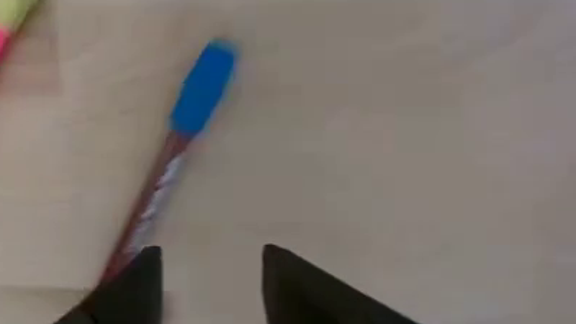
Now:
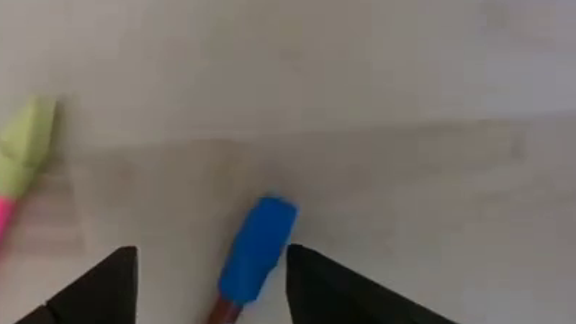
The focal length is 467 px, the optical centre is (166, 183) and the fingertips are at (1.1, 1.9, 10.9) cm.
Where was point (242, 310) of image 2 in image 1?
[189, 142]
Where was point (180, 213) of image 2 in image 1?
[143, 58]
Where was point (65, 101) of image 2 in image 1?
out of view
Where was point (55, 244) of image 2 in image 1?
[36, 83]
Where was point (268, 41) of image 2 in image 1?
out of view
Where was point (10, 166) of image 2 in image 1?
out of view
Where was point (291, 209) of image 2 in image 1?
[231, 57]
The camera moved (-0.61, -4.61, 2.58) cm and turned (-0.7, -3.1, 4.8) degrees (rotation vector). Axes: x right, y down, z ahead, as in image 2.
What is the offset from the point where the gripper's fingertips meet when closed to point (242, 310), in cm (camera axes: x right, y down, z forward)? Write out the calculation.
Same point in image 1: (189, 142)
Lens distortion: small
Without the rotation = (189, 142) rotated by (0.7, 3.1, -4.8) degrees = (211, 133)
Disparity in y = 133 - 310 = -177 px
Pixels from centre = 133 - 183 = -50 px
Depth = (focal length × move down - pixels from centre × move ahead) / disparity = (467 × (-4.61) - (-50) × 2.58) / (-177) = (-2152.87 - (-129)) / (-177) = -2023.87 / (-177) = 11.4 cm
Right of the camera = (x - centre x) × depth / focal length = (242 - 166) × 11.4 / 467 = 1.9 cm
Down from the camera = (y - centre y) × depth / focal length = (310 - 183) × 11.4 / 467 = 3.1 cm
From the fingertips = (right, down, depth) - fingertips = (1.9, 3.1, 11.4) - (1.1, 1.9, 10.9) = (0.8, 1.2, 0.5) cm
Would closing now pinch that exact spot? maybe
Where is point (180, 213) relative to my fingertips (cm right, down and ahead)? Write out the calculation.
Same point in image 1: (143, 58)
Lens distortion: small
Without the rotation = (143, 58) rotated by (0.7, 3.1, -4.8) degrees = (158, 53)
Disparity in y = 53 - 213 = -160 px
Pixels from centre = 53 - 183 = -130 px
Depth = (focal length × move down - pixels from centre × move ahead) / disparity = (467 × (-4.61) - (-130) × 2.58) / (-160) = (-2152.87 - (-335.4)) / (-160) = -1817.47 / (-160) = 11.4 cm
Right of the camera = (x - centre x) × depth / focal length = (180 - 166) × 11.4 / 467 = 0.3 cm
Down from the camera = (y - centre y) × depth / focal length = (213 - 183) × 11.4 / 467 = 0.7 cm
From the fingertips = (right, down, depth) - fingertips = (0.3, 0.7, 11.4) - (1.1, 1.9, 10.9) = (-0.8, -1.2, 0.5) cm
Would closing now pinch that exact spot? maybe
